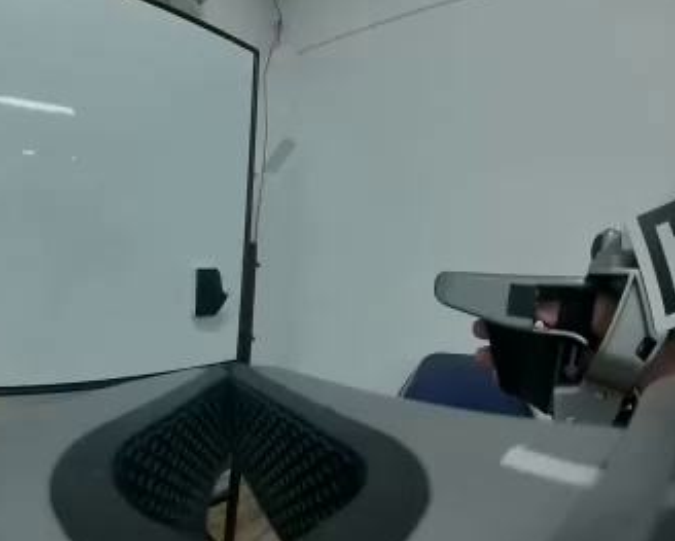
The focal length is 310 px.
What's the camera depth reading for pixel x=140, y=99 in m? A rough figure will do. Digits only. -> 0.49
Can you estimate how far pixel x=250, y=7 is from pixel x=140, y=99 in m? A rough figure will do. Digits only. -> 1.24
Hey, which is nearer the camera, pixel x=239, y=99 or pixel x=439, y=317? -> pixel x=239, y=99
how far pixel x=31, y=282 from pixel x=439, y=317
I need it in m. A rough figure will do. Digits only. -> 1.20
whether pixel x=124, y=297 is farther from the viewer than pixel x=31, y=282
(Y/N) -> Y
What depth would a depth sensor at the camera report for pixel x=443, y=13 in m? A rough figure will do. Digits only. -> 1.09
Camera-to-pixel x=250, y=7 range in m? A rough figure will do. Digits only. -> 1.21
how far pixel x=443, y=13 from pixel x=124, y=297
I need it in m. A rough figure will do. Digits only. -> 1.55
